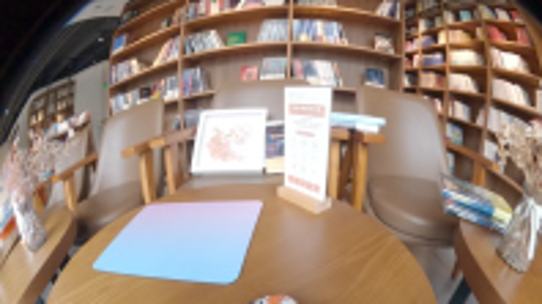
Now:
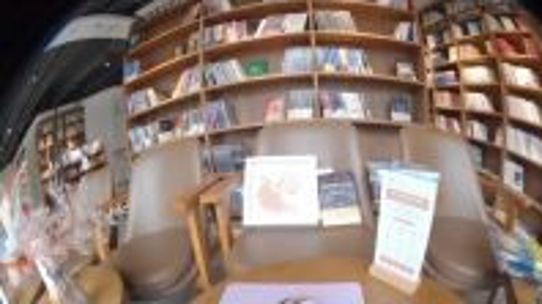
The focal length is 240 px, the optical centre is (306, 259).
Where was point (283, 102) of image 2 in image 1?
[257, 69]
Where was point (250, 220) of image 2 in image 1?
[198, 167]
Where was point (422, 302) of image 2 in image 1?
[328, 221]
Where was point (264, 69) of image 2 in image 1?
[241, 40]
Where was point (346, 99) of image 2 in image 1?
[318, 68]
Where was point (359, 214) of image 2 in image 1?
hidden
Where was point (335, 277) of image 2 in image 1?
[241, 198]
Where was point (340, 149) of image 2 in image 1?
hidden
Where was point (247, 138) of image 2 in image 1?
hidden
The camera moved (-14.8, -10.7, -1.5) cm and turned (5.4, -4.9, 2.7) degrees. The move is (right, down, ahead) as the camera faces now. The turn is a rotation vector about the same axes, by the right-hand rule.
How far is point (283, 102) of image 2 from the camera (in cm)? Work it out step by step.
Match in image 1: (257, 69)
Lens distortion: too large to triangulate
Depth by eye ≈ 165.9 cm
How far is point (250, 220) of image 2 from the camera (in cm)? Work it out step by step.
Match in image 1: (198, 167)
Lens distortion: too large to triangulate
Depth by eye ≈ 89.8 cm
